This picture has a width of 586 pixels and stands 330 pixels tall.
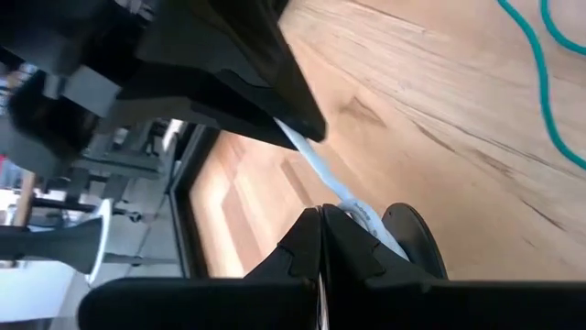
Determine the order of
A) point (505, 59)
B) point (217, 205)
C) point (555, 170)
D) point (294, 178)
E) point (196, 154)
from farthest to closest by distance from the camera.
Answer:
1. point (196, 154)
2. point (217, 205)
3. point (294, 178)
4. point (505, 59)
5. point (555, 170)

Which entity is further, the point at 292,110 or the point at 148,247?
the point at 148,247

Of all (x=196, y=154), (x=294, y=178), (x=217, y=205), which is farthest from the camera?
(x=196, y=154)

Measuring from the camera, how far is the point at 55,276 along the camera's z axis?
4.155 metres

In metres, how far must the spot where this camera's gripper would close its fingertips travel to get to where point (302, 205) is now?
0.097

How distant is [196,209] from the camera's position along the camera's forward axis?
0.343 meters

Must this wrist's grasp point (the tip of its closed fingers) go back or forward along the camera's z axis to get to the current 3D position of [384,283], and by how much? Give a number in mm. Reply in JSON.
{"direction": "back", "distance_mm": 55}

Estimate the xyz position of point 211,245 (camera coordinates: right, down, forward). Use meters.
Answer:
(-0.085, 0.077, 0.297)

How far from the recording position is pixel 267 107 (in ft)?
0.381

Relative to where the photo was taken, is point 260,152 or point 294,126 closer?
point 294,126

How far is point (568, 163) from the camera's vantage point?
104 mm

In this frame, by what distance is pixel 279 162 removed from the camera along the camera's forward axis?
23.7cm

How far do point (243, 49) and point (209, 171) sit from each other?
24.9cm

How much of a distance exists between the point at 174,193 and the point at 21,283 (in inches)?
206.33

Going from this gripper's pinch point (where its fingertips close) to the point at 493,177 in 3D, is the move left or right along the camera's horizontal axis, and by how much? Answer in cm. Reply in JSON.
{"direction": "right", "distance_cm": 7.2}

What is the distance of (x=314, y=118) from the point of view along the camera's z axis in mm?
131

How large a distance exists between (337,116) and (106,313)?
17.8cm

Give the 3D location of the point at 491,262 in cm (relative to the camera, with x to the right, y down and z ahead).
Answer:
(7.7, 3.7, 11.5)

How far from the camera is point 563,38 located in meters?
0.113

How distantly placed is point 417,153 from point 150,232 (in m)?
3.058

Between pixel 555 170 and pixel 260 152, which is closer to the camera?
pixel 555 170

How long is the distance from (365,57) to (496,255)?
5.26 inches

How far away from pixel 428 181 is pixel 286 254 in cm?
10.0

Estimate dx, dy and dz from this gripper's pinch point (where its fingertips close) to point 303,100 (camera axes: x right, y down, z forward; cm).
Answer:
(-0.7, -4.8, 1.8)

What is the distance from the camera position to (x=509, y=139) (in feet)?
0.392

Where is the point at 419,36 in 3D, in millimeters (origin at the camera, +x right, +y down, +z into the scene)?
(69, -73, 162)

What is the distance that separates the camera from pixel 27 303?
3.989 meters
